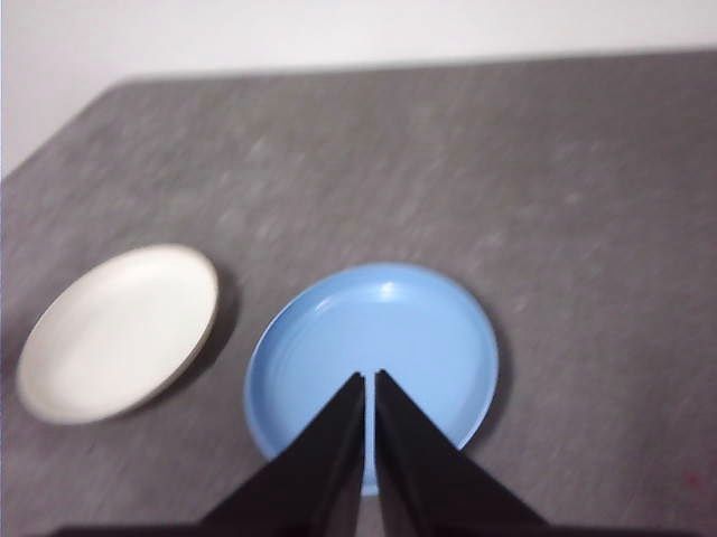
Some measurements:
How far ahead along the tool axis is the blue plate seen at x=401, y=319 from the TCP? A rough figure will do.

11 inches

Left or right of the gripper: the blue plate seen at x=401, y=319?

Right

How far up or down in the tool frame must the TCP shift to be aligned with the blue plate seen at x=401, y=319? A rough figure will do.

5 inches down

